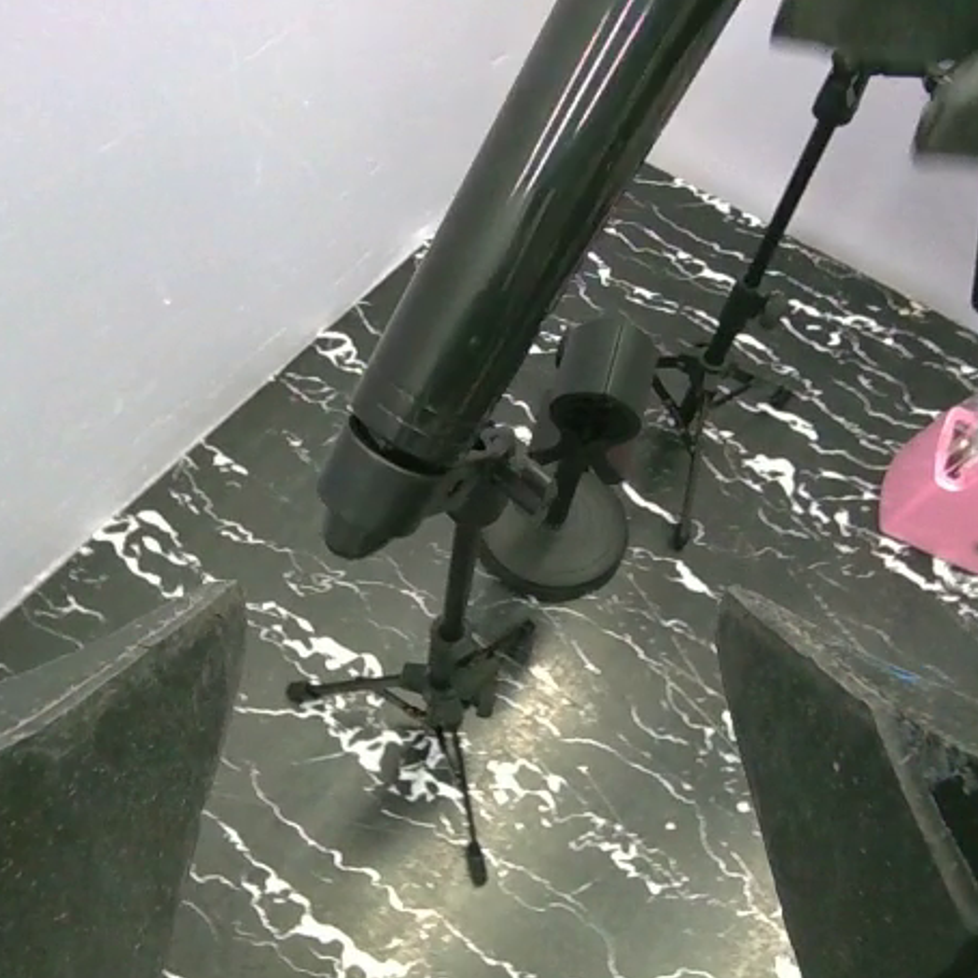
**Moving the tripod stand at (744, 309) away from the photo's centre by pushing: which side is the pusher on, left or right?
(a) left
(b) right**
(a) left

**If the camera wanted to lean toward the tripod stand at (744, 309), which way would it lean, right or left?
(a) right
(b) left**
(a) right

